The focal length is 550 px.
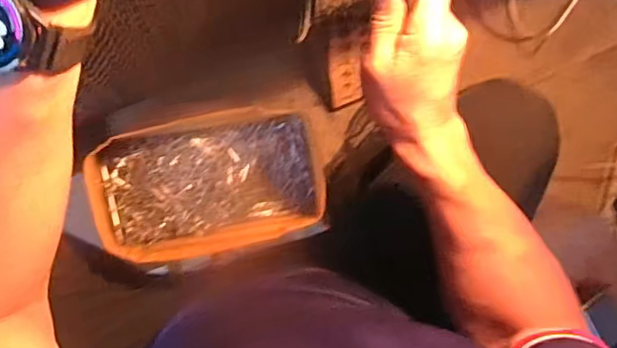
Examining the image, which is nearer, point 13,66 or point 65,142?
point 13,66

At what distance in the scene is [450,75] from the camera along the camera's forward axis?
1.294 ft

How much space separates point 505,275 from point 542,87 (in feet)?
2.194

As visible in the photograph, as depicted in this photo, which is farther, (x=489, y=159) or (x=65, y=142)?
(x=489, y=159)

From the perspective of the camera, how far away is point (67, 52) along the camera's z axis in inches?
11.35

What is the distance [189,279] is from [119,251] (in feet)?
0.323

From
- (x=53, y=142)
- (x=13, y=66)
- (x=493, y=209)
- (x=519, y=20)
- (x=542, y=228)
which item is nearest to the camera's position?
(x=13, y=66)

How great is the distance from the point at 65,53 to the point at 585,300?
0.735 metres

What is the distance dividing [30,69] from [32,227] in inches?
3.92

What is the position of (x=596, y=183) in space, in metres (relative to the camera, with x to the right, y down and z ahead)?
(0.530, 0.017, 1.007)

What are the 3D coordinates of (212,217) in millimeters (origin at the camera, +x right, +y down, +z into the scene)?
(-95, 43, 539)

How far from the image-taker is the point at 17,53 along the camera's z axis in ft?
0.891

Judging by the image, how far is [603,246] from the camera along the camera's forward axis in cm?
75.0

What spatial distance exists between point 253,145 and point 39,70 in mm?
271

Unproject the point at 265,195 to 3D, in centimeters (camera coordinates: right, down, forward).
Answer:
(-4.4, 2.2, 56.0)

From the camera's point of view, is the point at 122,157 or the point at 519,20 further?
the point at 519,20

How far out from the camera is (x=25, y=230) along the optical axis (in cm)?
32.1

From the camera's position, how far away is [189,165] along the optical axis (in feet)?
1.729

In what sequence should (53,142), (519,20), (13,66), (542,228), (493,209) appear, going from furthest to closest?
(519,20)
(542,228)
(493,209)
(53,142)
(13,66)

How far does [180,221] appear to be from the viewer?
532mm

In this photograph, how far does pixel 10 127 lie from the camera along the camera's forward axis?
0.294 metres

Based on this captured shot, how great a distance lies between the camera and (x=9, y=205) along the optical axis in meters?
0.308

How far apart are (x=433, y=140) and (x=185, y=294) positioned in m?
0.323
